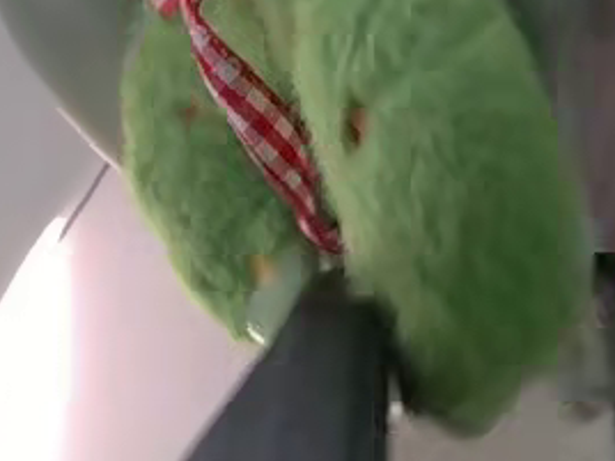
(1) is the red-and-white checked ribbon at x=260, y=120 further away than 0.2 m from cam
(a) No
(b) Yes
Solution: a
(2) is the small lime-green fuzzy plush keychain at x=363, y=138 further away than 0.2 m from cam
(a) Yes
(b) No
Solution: b
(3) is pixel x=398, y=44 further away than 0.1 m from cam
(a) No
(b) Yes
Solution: a
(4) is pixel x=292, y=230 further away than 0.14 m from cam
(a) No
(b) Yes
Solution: a
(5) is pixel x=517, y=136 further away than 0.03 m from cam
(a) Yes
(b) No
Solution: a
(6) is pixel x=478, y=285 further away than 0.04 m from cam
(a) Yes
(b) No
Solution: a
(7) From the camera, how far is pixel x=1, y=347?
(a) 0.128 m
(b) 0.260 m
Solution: b
